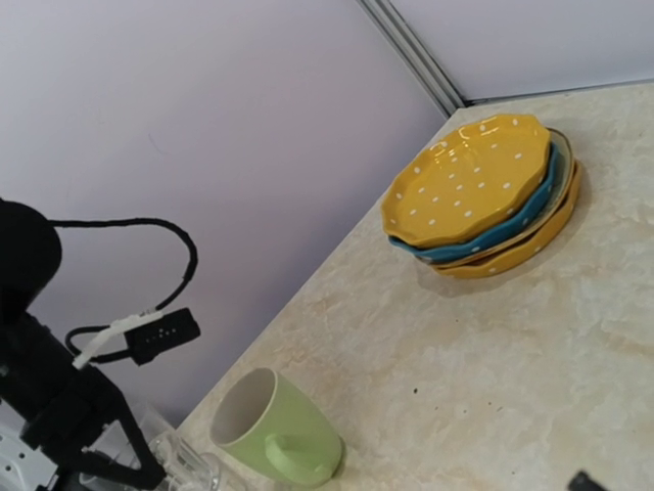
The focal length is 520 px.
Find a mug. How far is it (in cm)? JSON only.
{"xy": [281, 430], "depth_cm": 40.3}
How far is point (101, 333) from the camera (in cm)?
34.5
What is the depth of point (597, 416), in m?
0.312
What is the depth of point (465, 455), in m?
0.365
